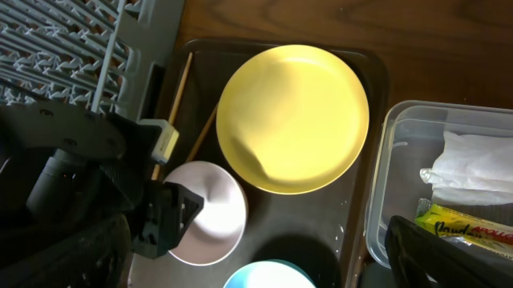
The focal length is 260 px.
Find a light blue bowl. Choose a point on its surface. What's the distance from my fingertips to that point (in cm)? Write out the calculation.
Where the fingertips would meet: pixel (253, 238), depth ≈ 9.5 cm
Light blue bowl: pixel (271, 273), depth ≈ 30.2 cm
Ahead = object depth − fingertip depth = 30.2 − 9.5 = 20.7 cm
Right of the fingertips ≈ 2.0 cm
Down from the fingertips ≈ 11.7 cm
Distance = √(ahead² + right² + down²) = √(20.7² + 2.0² + 11.7²) = 23.9 cm
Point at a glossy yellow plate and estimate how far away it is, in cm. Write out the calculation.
Pixel: (292, 123)
Opposite edges: (216, 119), (368, 119)
Apparent span = 368 − 216 = 152 px
Actual span ≈ 19.0 cm
Depth = focal length × actual span ÷ apparent span = 260 × 19.0 ÷ 152 = 32.5 cm
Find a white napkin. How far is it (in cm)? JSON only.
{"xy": [469, 176], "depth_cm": 25.3}
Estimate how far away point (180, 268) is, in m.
0.351
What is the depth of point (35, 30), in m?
0.446
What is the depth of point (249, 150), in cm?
34.5
